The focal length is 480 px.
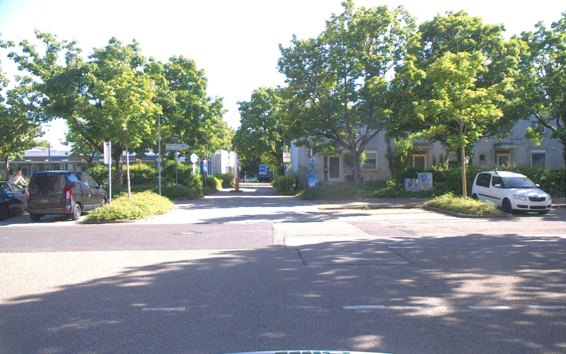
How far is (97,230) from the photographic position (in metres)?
14.2

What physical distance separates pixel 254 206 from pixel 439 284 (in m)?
16.3

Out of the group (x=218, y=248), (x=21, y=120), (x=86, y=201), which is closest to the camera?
(x=218, y=248)

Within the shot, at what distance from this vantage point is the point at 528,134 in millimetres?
34013

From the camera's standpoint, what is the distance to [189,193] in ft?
89.4

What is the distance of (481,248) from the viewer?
9615 mm

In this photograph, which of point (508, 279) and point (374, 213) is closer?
point (508, 279)

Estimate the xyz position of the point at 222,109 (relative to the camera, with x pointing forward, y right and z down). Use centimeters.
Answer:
(4519, -622, -585)

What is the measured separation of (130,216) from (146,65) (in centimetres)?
1011

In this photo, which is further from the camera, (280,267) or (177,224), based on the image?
(177,224)

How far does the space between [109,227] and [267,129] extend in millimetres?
42403

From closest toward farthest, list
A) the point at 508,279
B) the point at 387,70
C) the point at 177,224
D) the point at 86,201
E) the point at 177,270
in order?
the point at 508,279 < the point at 177,270 < the point at 177,224 < the point at 86,201 < the point at 387,70

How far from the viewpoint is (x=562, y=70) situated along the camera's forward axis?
2476cm

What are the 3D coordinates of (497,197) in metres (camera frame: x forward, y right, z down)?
(19.66, 8.66, 0.93)

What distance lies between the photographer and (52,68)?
28.1m

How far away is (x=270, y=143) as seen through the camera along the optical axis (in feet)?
184

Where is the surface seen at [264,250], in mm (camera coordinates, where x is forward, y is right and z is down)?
(9722, -478, 1479)

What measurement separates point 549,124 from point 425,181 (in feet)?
34.4

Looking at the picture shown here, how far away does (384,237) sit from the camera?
1153 centimetres

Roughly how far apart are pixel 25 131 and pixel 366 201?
2093 centimetres

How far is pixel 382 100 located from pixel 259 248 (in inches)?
858

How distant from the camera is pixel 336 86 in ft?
97.4

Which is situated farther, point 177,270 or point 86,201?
point 86,201
